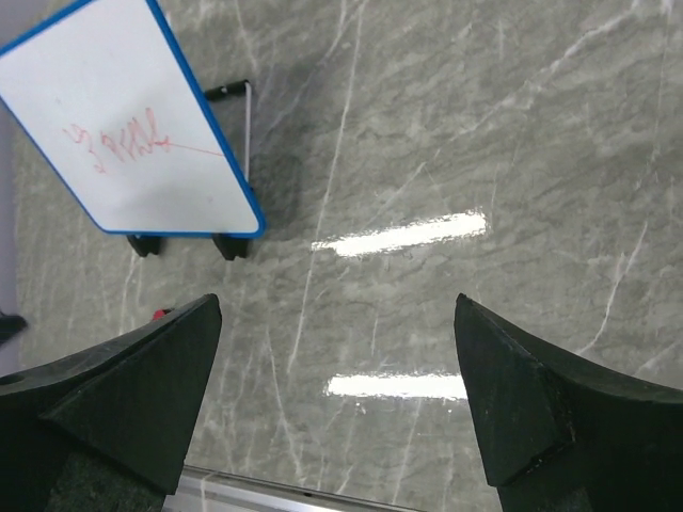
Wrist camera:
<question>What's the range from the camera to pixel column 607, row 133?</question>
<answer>0.259 metres.</answer>
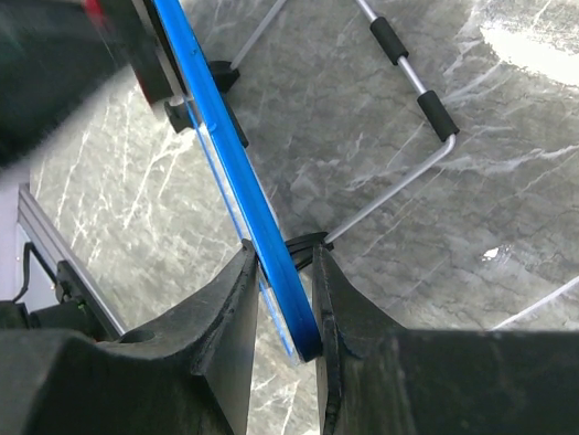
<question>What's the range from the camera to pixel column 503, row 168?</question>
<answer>0.207 metres.</answer>
